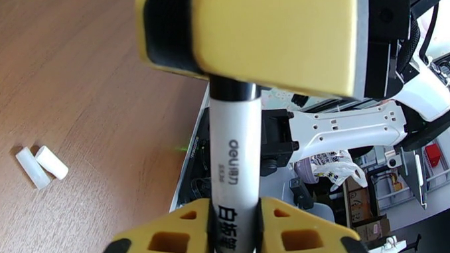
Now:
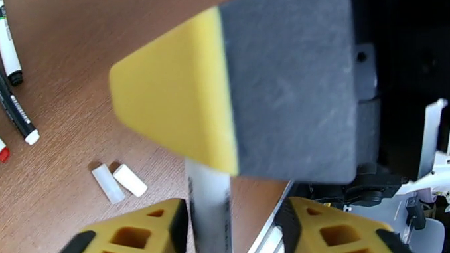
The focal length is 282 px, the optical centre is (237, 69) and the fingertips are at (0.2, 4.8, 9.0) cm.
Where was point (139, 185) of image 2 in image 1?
[60, 168]
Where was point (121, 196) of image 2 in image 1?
[47, 181]
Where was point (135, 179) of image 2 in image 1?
[57, 162]
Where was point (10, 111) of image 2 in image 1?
out of view
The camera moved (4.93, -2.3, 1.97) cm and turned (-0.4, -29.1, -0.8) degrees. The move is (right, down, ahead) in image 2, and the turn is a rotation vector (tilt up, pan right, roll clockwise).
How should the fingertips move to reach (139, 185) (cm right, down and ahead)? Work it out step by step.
In image 1: (60, 168)
Lens distortion: too large to triangulate
Depth by eye ≈ 22.9 cm
Right of the camera ≈ -9.0 cm
Down from the camera ≈ 10.6 cm
From the fingertips = (right, down, depth) − fingertips = (-9.0, 10.6, 22.9) − (0.2, 4.8, 9.0) = (-9.2, 5.8, 13.9) cm
Between the fingers? no
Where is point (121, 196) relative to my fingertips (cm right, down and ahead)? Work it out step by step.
In image 1: (47, 181)
Lens distortion: too large to triangulate
Depth by eye ≈ 21.7 cm
Right of the camera ≈ -10.5 cm
Down from the camera ≈ 11.5 cm
From the fingertips = (right, down, depth) − fingertips = (-10.5, 11.5, 21.7) − (0.2, 4.8, 9.0) = (-10.7, 6.7, 12.7) cm
Between the fingers? no
